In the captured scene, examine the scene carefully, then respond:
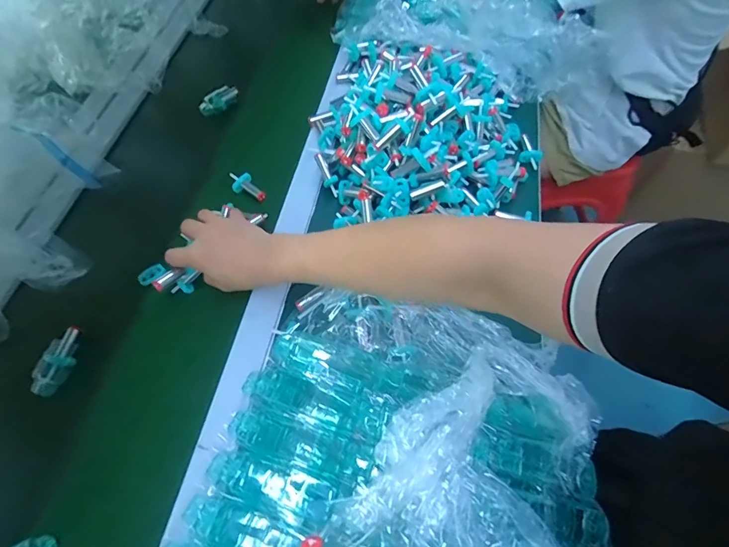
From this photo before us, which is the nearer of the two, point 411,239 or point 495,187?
point 411,239

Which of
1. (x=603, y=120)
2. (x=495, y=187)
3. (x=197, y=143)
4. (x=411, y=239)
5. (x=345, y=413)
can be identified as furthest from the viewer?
(x=197, y=143)

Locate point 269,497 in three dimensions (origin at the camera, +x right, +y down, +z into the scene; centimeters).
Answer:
(-8.3, 19.6, 34.8)

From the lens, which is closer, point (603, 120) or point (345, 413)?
point (345, 413)

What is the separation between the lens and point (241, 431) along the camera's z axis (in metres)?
0.38

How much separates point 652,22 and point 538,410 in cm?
59.7

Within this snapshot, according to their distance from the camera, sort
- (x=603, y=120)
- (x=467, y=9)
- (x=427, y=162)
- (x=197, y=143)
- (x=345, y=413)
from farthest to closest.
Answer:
1. (x=197, y=143)
2. (x=603, y=120)
3. (x=467, y=9)
4. (x=427, y=162)
5. (x=345, y=413)

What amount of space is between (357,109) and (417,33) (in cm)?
22.5

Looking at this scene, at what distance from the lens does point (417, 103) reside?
0.49m

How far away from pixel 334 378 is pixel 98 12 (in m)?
0.75

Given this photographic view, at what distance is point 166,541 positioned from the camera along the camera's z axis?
1.158 feet

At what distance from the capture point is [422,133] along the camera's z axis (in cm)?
49.2

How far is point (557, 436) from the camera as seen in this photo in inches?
14.53

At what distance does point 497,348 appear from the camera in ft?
1.32

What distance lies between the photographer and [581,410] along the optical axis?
0.37 m

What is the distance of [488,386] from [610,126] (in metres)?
0.65

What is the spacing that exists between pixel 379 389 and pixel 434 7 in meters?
0.57

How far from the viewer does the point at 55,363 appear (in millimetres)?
440

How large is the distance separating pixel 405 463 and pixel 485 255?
0.611 ft

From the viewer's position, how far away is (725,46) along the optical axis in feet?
2.65

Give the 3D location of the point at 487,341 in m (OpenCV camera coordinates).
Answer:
(0.127, 0.071, 0.411)

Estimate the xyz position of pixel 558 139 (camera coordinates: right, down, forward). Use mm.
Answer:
(385, -265, 788)

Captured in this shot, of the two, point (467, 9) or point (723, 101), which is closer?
point (467, 9)
